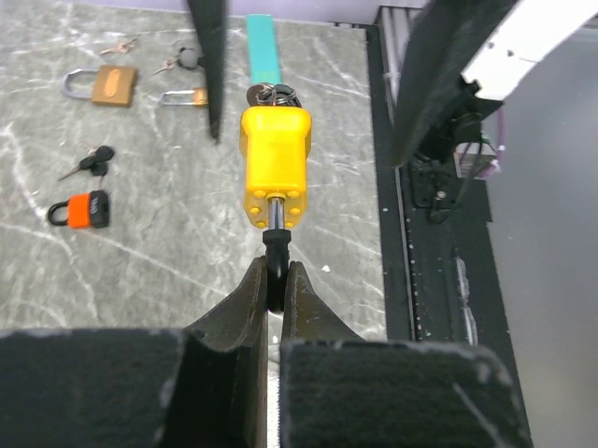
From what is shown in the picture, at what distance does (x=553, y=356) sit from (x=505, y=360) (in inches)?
2.54

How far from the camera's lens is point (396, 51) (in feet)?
2.000

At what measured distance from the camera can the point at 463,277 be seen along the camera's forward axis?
1.541 feet

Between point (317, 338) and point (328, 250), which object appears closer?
point (317, 338)

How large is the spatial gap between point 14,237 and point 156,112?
0.242 m

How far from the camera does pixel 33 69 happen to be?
53.1 cm

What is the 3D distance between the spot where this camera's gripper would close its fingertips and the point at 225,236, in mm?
327

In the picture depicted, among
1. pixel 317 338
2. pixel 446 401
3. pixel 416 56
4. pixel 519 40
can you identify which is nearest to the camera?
pixel 446 401

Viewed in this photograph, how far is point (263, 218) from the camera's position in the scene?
0.149m

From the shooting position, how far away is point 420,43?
0.160 meters

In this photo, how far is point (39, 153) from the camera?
484 mm

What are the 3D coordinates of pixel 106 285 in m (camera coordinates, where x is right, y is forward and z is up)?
(-0.227, 0.430, -0.070)

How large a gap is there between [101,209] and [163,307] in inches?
5.57

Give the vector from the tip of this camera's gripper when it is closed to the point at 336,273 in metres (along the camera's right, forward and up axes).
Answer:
(0.055, 0.312, -0.041)

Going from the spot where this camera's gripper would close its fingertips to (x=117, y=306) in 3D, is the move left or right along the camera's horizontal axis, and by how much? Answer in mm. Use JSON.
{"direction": "left", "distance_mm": 204}

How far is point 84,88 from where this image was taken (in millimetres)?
527

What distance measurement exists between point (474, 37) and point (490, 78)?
297 mm

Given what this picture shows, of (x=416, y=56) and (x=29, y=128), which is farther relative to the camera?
(x=29, y=128)

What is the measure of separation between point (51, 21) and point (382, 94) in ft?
1.747

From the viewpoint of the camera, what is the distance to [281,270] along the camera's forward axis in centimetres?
12.9

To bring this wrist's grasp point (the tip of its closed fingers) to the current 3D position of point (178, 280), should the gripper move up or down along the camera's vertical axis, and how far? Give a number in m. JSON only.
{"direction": "down", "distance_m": 0.048}

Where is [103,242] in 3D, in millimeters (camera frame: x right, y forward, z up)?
(-240, 448, -20)

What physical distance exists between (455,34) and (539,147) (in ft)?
1.755

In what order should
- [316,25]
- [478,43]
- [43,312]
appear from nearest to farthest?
[478,43], [43,312], [316,25]

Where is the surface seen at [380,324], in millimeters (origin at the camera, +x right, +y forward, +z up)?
(101, 443, -119)

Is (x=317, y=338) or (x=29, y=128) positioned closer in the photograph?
(x=317, y=338)

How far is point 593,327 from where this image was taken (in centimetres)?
46.3
